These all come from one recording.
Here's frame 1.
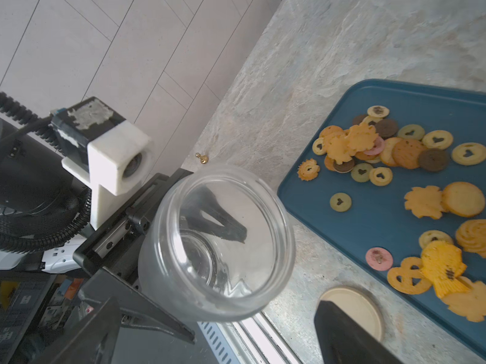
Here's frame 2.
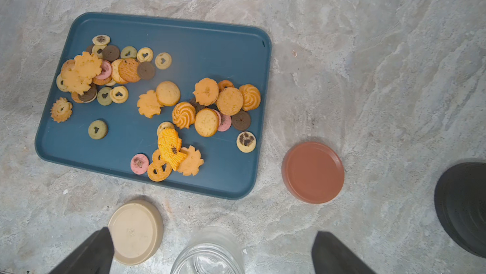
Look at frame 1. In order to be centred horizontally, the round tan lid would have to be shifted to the left.
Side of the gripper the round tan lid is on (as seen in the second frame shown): left
